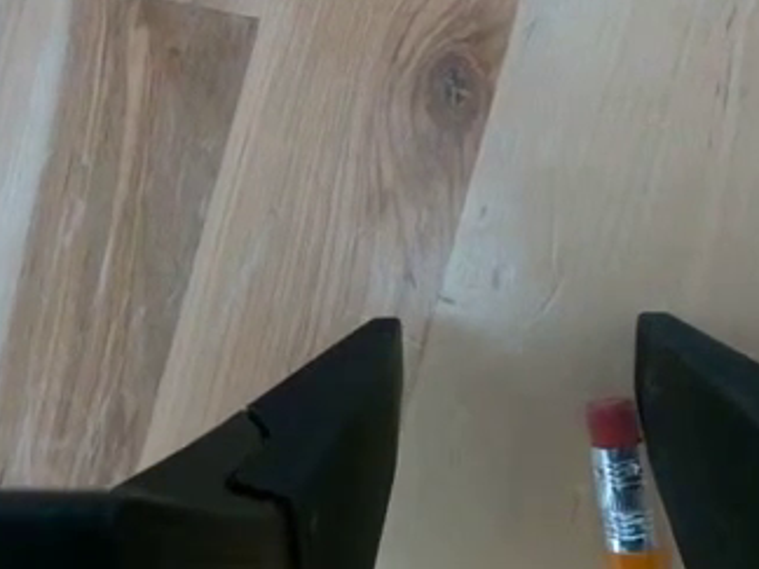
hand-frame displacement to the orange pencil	2 cm right / 3 cm down / 1 cm back
